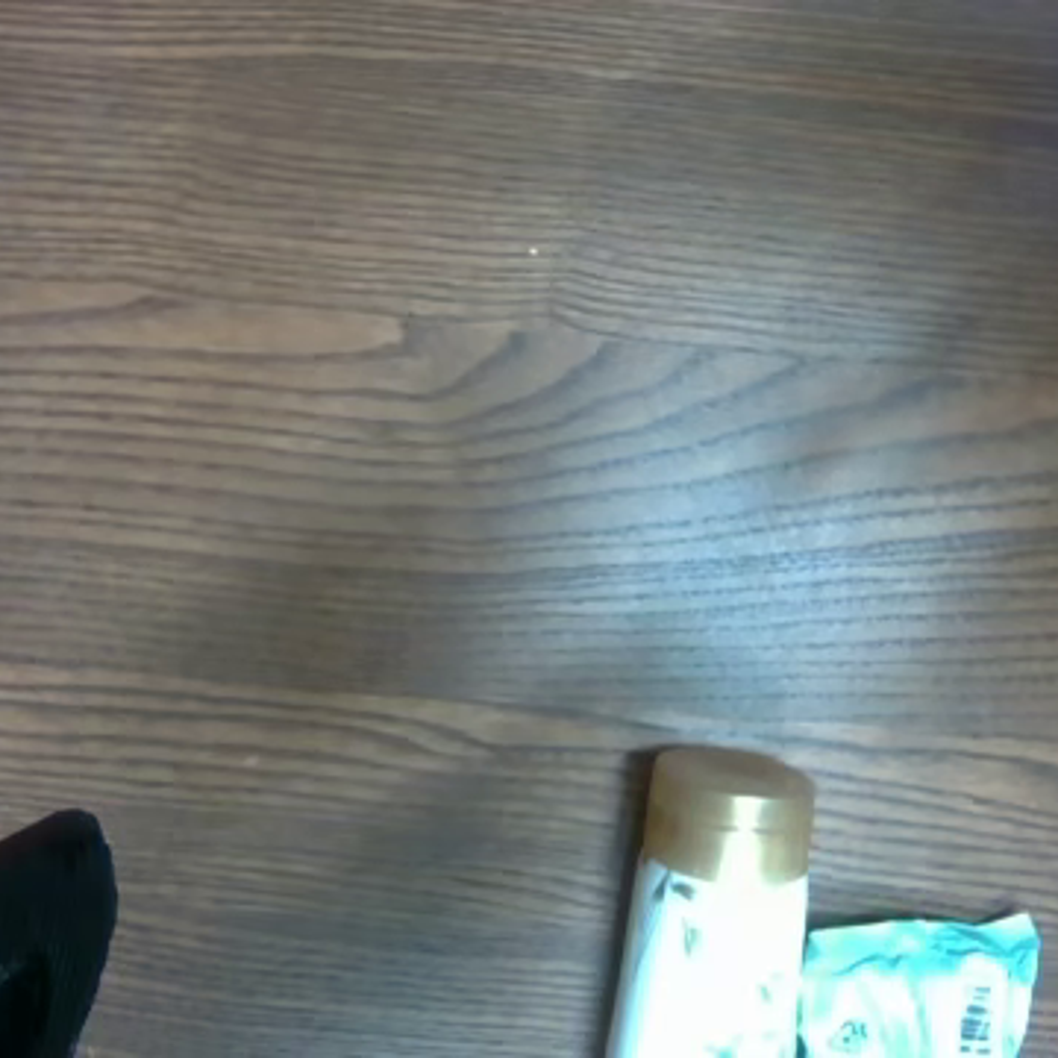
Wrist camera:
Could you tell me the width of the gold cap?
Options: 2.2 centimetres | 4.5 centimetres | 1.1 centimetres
4.5 centimetres
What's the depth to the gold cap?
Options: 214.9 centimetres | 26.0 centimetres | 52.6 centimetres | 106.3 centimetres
26.0 centimetres
